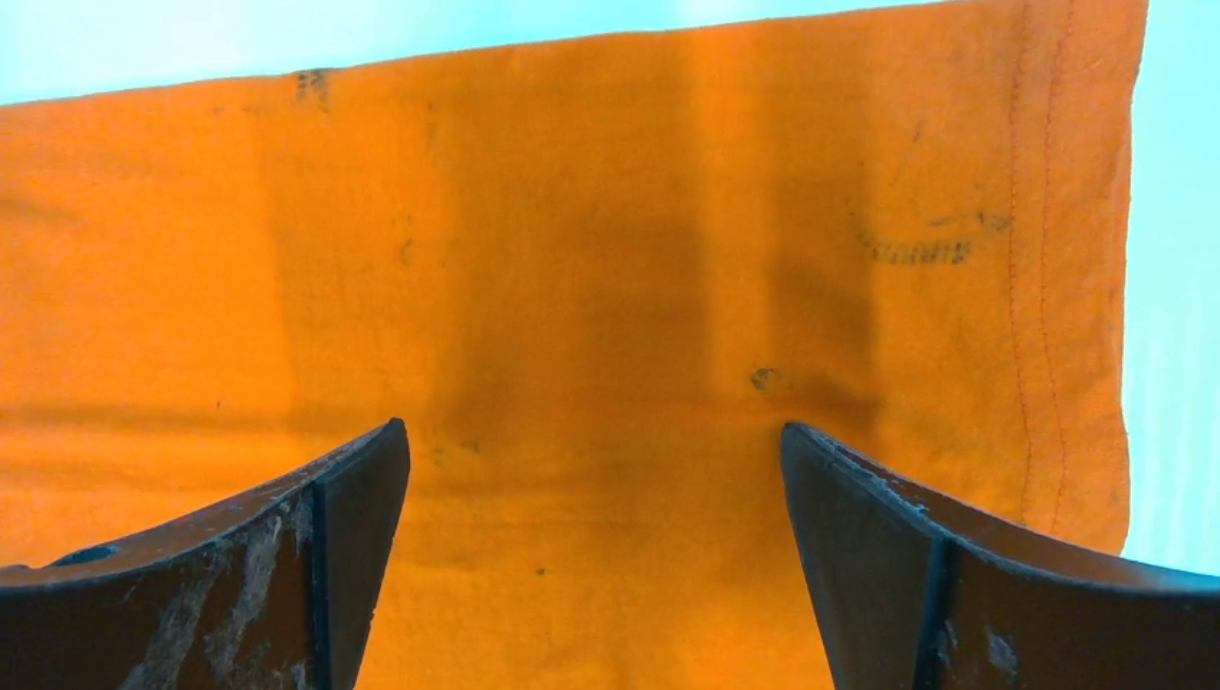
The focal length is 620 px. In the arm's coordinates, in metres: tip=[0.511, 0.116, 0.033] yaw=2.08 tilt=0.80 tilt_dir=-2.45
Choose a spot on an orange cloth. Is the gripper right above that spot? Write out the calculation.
Orange cloth: at (603, 250)
Where the gripper would land: (601, 426)
Offset right in the picture ~ 0.001 m
Offset up in the picture ~ 0.044 m
Picture right, in the arm's axes = (cos(yaw), sin(yaw)) = (cos(2.08), sin(2.08)) = (-0.487, 0.873)
Picture up, in the arm's axes = (-sin(yaw), cos(yaw)) = (-0.873, -0.487)
Move = offset right * picture right + offset up * picture up = 0.001 * (-0.487, 0.873) + 0.044 * (-0.873, -0.487) = (-0.039, -0.021) m
Goal = tip + move = (0.511, 0.116) + (-0.039, -0.021) = (0.472, 0.095) m
Length of the move = sqrt((-0.039)**2 + (-0.021)**2) = 0.044 m
Lined up (within 0.02 m)? 0.044 >= 0.02, so no
